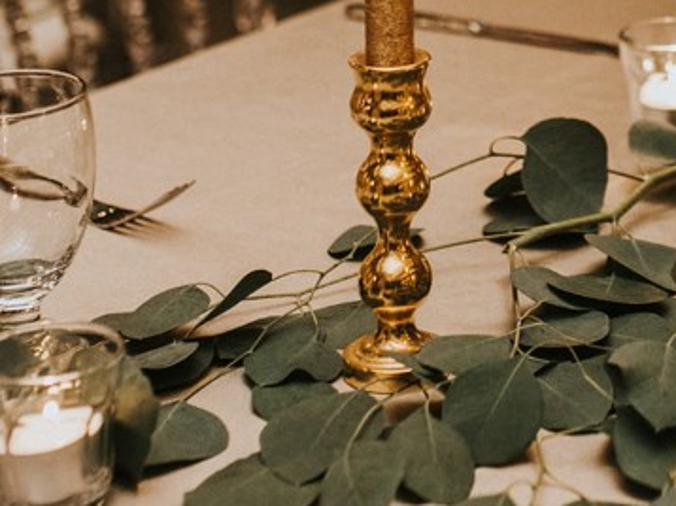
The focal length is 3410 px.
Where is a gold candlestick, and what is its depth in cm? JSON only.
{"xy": [391, 216], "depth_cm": 159.9}
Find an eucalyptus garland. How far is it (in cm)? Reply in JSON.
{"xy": [584, 382], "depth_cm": 158.0}
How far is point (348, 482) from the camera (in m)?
1.501
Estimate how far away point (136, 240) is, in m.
1.859
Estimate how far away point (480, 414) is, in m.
1.538
